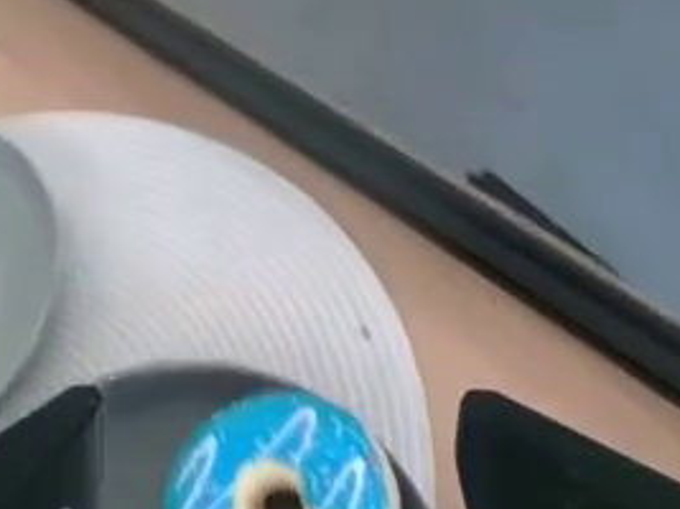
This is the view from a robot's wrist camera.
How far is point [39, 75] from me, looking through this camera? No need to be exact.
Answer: 441 millimeters
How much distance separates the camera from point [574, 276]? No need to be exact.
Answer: 358 millimeters
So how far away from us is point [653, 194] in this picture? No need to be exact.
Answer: 1382 millimeters
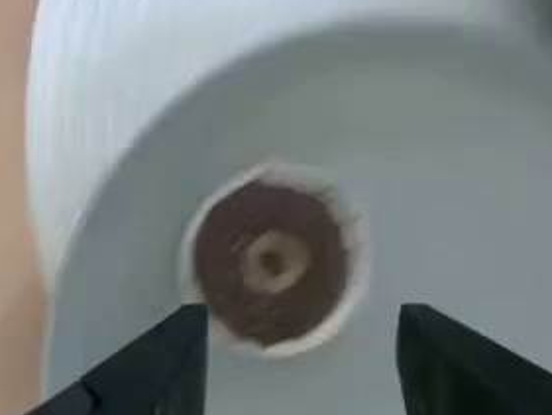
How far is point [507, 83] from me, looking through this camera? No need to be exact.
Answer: 197 millimeters
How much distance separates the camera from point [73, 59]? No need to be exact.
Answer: 186 millimeters
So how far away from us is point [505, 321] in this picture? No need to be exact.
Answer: 197 millimeters
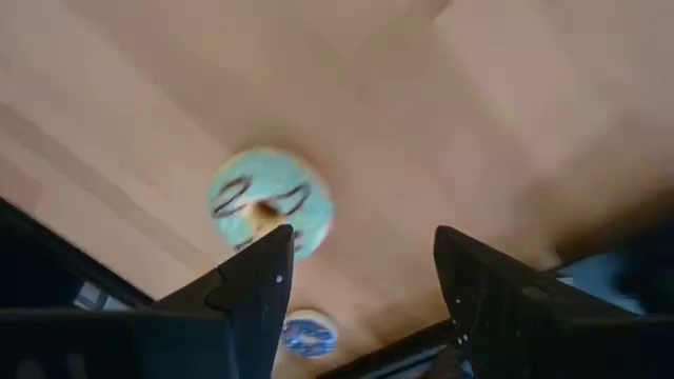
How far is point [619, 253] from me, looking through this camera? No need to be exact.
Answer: 195 millimeters
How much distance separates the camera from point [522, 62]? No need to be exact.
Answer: 156 millimeters
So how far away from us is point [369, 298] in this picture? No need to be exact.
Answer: 245 millimeters
